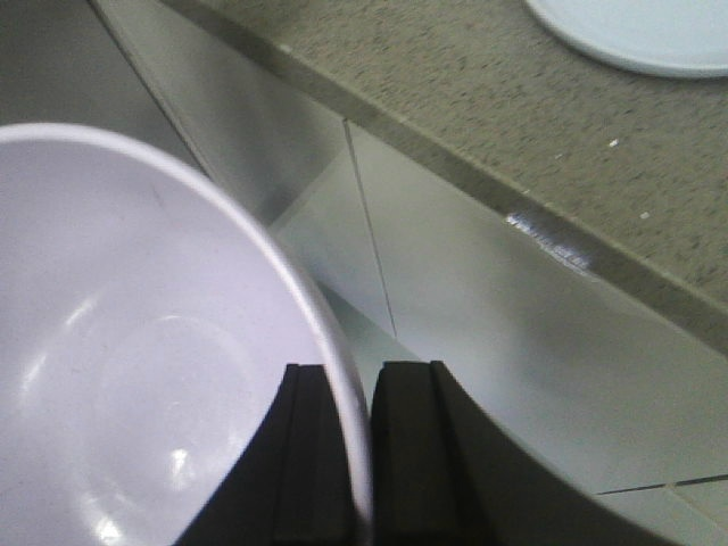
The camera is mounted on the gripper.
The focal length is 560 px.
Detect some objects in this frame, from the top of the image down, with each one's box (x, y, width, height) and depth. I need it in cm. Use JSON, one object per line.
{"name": "white plate", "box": [526, 0, 202, 77], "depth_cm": 37.6}
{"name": "white plate", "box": [0, 124, 371, 422], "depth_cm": 16.0}

